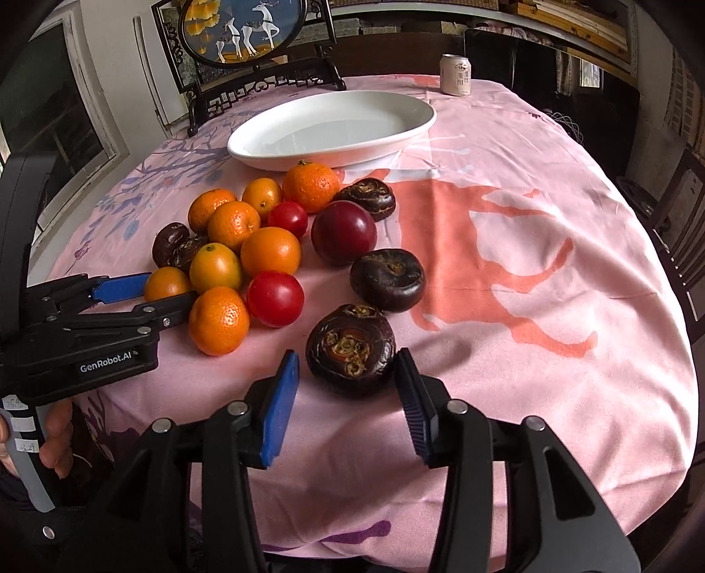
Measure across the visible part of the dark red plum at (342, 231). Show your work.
True size ~ 3.9 cm
Edge pixels: (314, 250), (370, 214)
Size in pixels = sqrt((370 - 314)**2 + (250 - 214)**2) = 67 px
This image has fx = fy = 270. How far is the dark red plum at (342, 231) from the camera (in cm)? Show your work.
Distance from the camera = focal length * true size / size in pixels = 270 * 3.9 / 67 = 15.7 cm
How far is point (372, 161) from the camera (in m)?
0.24
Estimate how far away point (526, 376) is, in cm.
10.4
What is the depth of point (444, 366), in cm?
11.5
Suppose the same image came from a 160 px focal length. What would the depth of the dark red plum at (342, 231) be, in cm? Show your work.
Distance from the camera = focal length * true size / size in pixels = 160 * 3.9 / 67 = 9.3 cm
